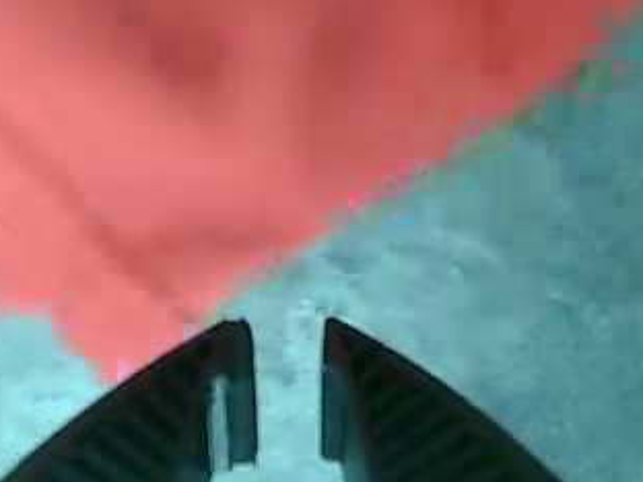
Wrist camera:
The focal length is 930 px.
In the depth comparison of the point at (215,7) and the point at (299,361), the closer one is the point at (215,7).
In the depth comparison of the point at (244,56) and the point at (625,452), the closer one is the point at (244,56).
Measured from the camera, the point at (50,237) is 166 millimeters away.
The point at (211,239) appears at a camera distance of 171 millimeters.
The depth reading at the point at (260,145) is 160 millimeters.
